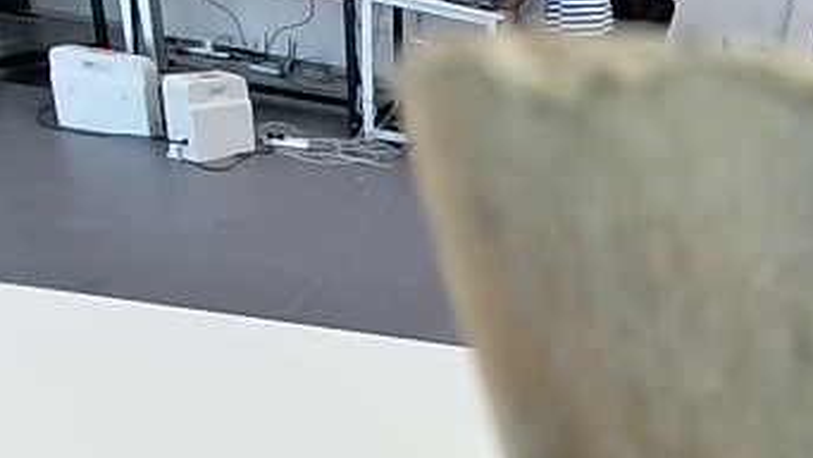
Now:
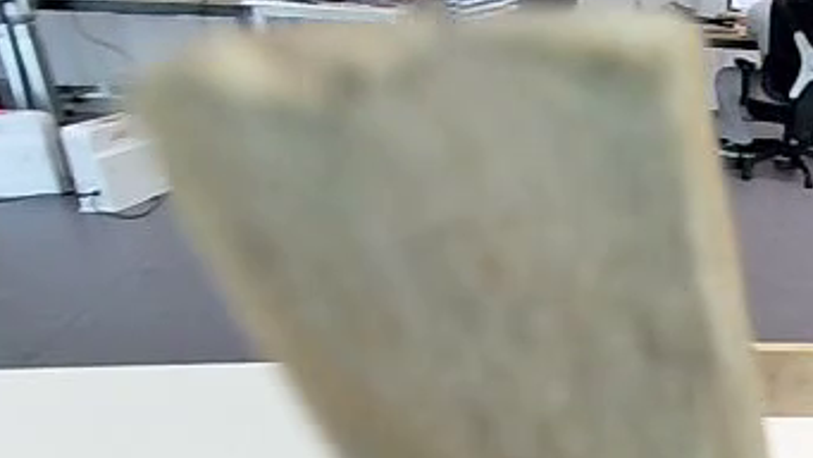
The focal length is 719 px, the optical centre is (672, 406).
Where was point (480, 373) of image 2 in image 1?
moved
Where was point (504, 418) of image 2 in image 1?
moved
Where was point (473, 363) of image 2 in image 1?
moved
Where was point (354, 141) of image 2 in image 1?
moved
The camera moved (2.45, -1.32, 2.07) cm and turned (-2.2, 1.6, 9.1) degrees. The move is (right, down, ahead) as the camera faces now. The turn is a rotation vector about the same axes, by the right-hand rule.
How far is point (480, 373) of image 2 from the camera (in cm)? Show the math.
Match in image 1: it moved, so can't triangulate
Depth: about 5.1 cm
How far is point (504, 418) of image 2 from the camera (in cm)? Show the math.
Match in image 1: it moved, so can't triangulate
Depth: about 5.2 cm
